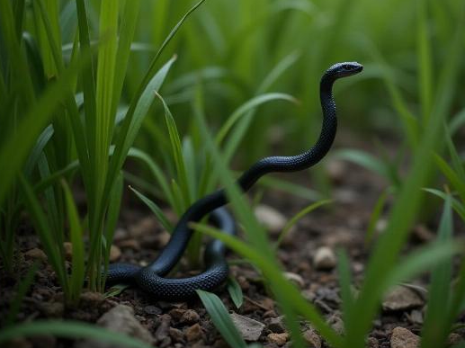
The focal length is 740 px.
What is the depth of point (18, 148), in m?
0.34
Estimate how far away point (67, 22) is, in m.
0.49
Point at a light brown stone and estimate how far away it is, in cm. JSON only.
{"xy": [405, 343], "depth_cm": 43.6}
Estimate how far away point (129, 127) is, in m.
0.41
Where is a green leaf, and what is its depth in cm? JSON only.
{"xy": [75, 244], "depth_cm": 38.8}
